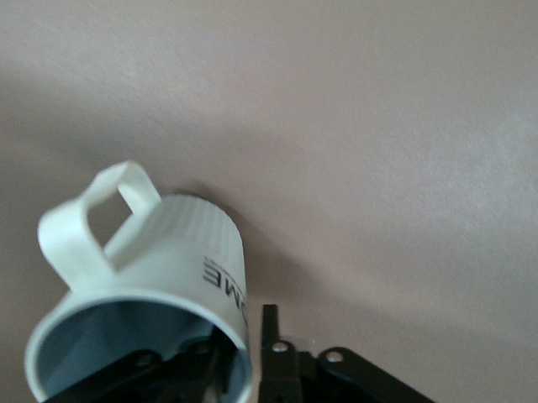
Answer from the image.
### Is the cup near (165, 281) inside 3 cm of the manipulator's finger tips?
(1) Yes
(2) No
2

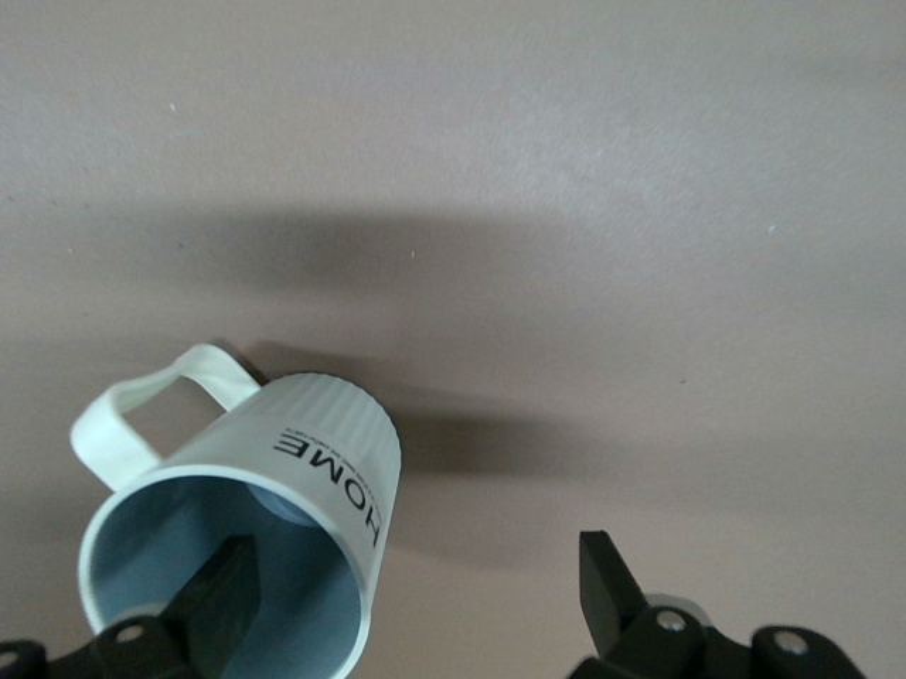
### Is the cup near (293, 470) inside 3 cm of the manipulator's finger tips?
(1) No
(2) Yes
1

